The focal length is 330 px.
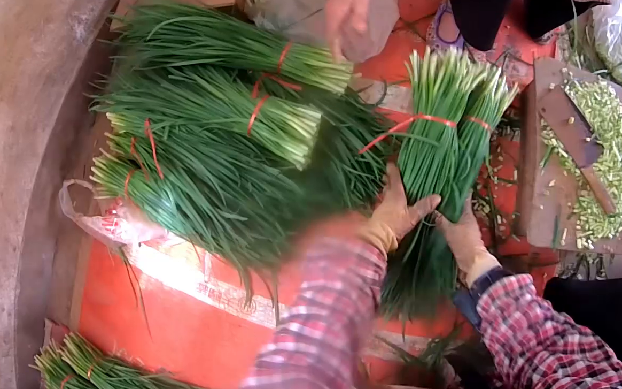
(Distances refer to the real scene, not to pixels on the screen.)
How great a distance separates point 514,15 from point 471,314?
81.6 centimetres

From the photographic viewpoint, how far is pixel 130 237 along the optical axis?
2.140 feet

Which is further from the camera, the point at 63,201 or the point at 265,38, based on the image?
the point at 63,201

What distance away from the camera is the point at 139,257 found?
0.731 metres

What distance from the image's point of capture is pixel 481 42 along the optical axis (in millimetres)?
593

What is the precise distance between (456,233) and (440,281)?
0.105m

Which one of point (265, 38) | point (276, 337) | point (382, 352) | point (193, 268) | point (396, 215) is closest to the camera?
point (276, 337)

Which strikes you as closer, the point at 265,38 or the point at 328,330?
the point at 328,330

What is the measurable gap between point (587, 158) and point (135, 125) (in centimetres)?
96.5

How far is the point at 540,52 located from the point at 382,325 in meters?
0.829

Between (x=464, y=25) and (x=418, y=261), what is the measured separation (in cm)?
50.5

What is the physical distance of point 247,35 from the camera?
0.576m

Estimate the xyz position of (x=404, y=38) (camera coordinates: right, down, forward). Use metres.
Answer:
(0.236, -0.389, 0.740)

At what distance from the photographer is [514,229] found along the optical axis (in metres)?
0.647

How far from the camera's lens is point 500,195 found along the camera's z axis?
67.0 cm

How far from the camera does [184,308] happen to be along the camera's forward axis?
27.44 inches

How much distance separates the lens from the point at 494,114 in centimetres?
55.1

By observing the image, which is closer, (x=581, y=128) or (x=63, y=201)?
(x=581, y=128)

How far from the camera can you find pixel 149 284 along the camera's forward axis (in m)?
0.719

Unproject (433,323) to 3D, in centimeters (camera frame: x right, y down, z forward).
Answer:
(24.3, 27.1, 60.5)

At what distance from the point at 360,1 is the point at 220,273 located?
0.609 m

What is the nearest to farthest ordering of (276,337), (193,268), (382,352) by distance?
(276,337), (382,352), (193,268)

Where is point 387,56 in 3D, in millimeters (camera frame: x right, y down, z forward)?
(192, -342, 756)
